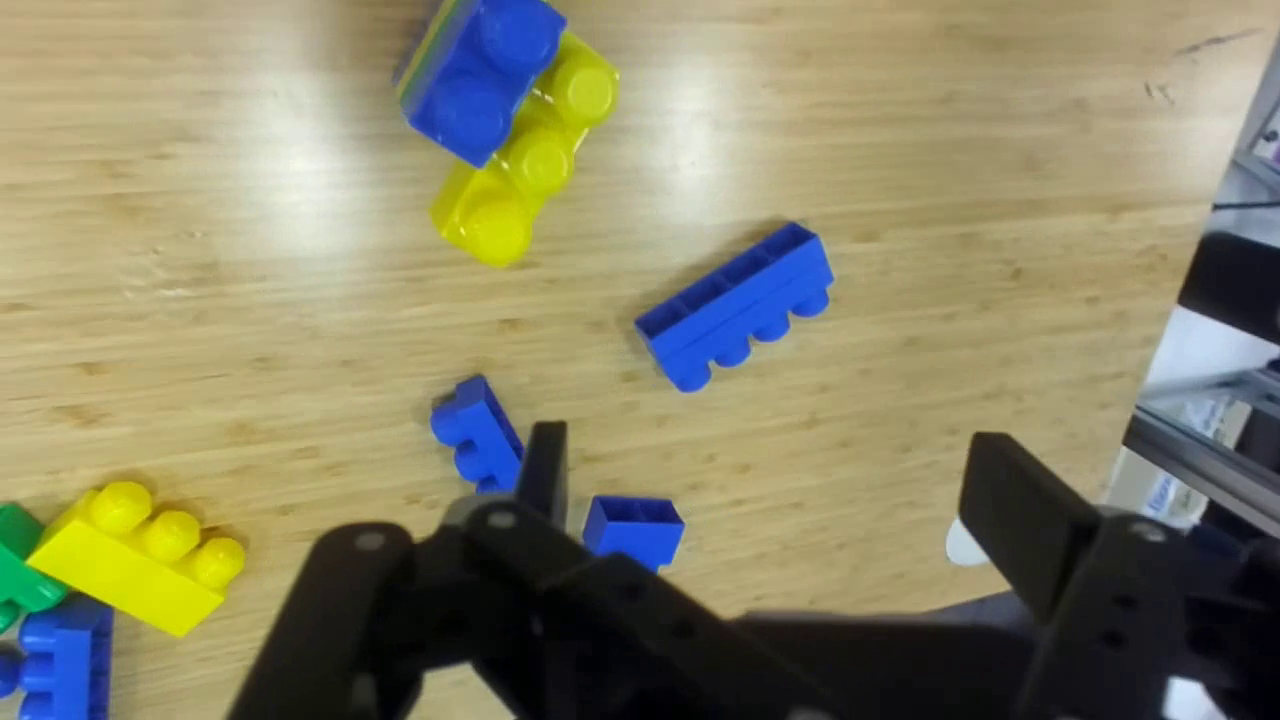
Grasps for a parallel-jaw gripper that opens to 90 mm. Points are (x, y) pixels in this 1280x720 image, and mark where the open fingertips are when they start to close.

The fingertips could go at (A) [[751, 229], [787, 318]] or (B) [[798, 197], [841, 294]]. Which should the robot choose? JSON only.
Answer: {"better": "A", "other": "off_balance"}

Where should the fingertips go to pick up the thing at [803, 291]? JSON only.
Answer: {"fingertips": [[706, 260], [754, 343]]}

